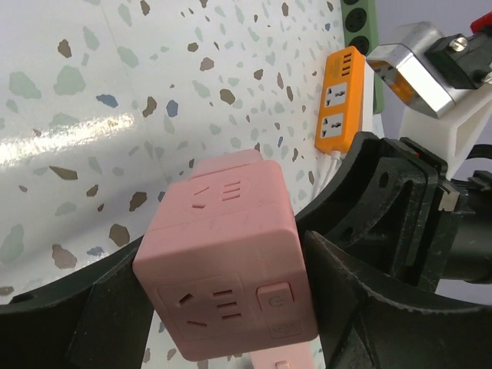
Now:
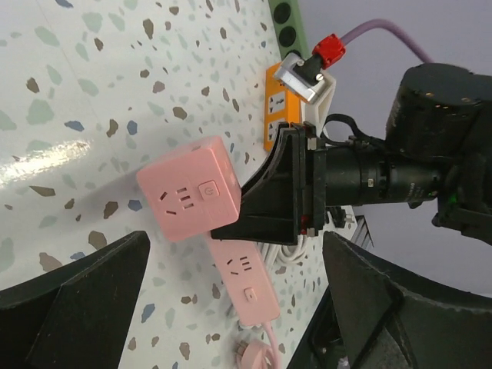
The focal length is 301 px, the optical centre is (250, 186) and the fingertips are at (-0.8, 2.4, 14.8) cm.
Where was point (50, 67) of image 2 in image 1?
[87, 29]
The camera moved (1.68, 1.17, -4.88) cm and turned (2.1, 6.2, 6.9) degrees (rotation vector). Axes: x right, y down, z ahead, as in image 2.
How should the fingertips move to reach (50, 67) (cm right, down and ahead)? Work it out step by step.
In image 1: (87, 29)
Lens distortion: small
With the camera's turn undone = (87, 29) rotated by (-2.1, -6.2, -6.9) degrees = (27, 56)
Disparity in x = 27 - 50 = -23 px
Pixels from centre = 27 - 250 = -223 px
Depth = (focal length × move right - pixels from centre × move ahead) / disparity = (301 × 1.68 - (-223) × (-4.88)) / (-23) = (505.68 - 1088.24) / (-23) = -582.56 / (-23) = 25.3 cm
Right of the camera ≈ -17.1 cm
Down from the camera ≈ -10.3 cm
Offset = (right, down, depth) - fingertips = (-17.1, -10.3, 25.3) - (-0.8, 2.4, 14.8) = (-16.3, -12.7, 10.5) cm
If I closed now, would that point be between the fingertips? no
